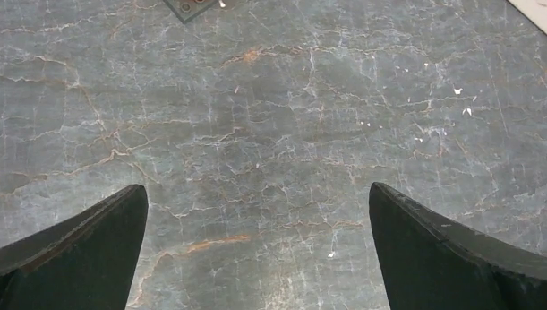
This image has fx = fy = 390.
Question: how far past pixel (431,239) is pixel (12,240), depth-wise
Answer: 196 mm behind.

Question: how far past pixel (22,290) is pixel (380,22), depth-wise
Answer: 338 mm behind.

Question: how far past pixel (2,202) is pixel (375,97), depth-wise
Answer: 102 mm behind.

